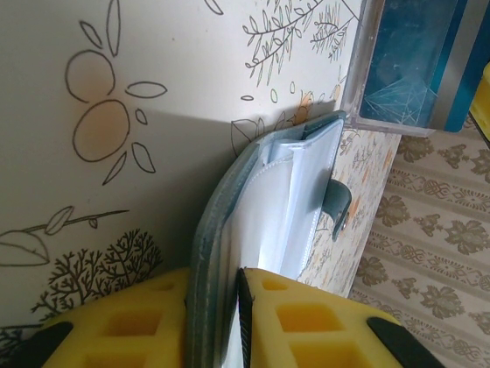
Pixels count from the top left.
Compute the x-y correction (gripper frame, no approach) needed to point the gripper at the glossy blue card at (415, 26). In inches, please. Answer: You'd move 4.3 inches to the right and 2.2 inches up.
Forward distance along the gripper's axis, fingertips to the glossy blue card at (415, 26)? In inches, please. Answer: Something like 5.1 inches.
